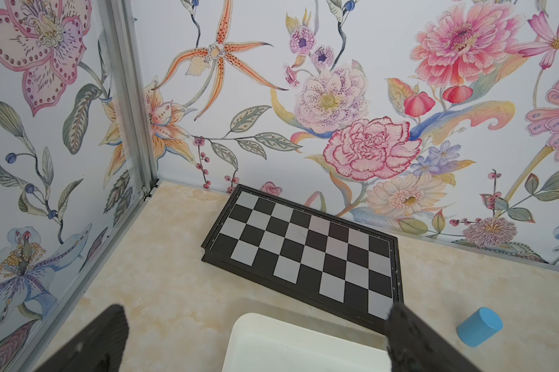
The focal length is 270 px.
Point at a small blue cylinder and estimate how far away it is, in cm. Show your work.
Position in the image: (479, 326)
Opposite edges: (462, 341), (496, 314)
Size in pixels = sqrt((496 - 462)^2 + (341 - 314)^2) = 43 px
Real size ≈ 6.2 cm
Distance from the camera = focal length * real size / size in pixels = 270 * 6.2 / 43 = 38.9 cm
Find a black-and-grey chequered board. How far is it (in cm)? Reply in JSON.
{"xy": [306, 254], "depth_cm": 43.5}
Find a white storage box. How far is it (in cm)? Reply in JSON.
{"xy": [300, 369], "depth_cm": 34.4}
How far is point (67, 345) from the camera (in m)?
0.074
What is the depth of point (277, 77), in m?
0.437
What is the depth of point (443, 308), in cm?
43.1
